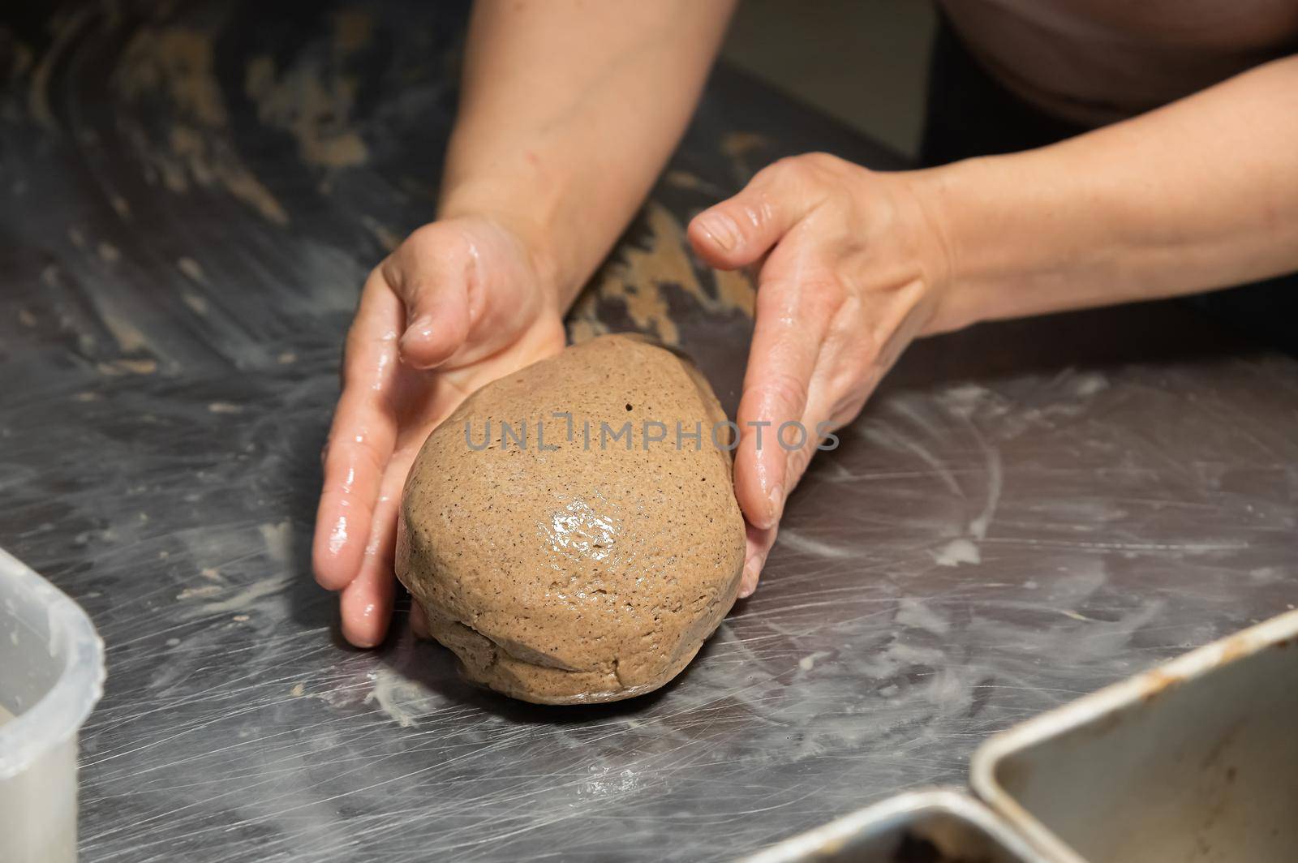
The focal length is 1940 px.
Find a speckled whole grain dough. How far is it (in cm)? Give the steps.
Pixel: (575, 525)
Edge pixels: (492, 688), (666, 350)
Apparent span = √((666 - 492)² + (688 - 350)²) = 380 px
Real span ≈ 14.0 cm
Depth = focal length × real span / apparent span = 1940 × 14.0 / 380 = 71.5 cm
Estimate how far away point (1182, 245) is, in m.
0.879
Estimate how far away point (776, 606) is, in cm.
77.6
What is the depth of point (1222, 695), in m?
0.614
